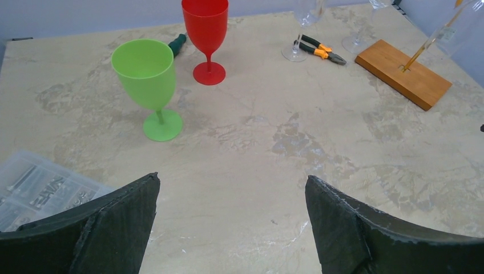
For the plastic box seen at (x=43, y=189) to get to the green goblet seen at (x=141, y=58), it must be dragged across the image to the right.
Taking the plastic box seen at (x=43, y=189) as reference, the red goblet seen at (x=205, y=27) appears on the right side in the photo.
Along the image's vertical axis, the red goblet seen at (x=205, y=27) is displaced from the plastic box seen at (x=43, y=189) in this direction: up.
